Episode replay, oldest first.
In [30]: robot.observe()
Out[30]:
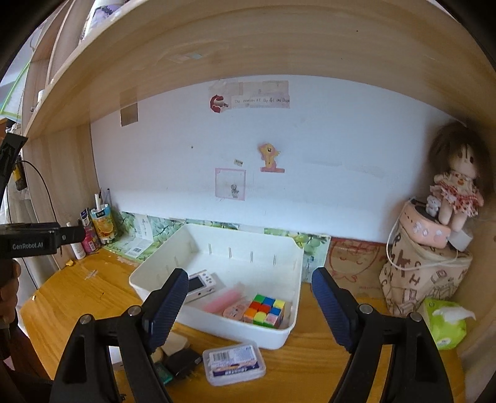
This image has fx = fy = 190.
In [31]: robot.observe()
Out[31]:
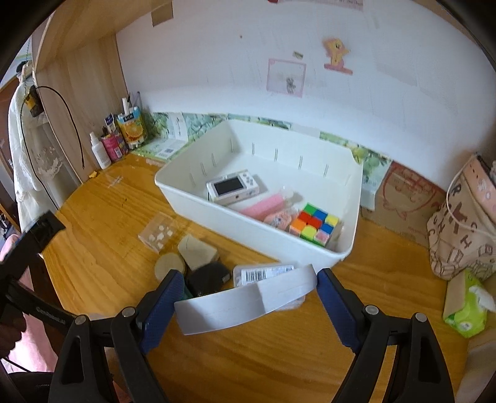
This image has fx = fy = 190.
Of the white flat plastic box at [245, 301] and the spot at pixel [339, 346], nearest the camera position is the white flat plastic box at [245, 301].
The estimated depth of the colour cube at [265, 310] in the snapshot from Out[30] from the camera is 28.2cm.
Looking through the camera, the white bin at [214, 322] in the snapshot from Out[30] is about 25.4cm away.
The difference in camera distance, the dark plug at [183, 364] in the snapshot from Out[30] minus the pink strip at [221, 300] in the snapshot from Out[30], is -14.7cm.
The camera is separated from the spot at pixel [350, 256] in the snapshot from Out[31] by 27.4cm.
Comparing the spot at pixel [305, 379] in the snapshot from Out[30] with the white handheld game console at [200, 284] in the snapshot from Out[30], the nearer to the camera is the spot at pixel [305, 379] in the snapshot from Out[30].
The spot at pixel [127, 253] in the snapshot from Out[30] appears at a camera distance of 49.6cm.
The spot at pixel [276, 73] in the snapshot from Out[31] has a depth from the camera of 27.1cm.
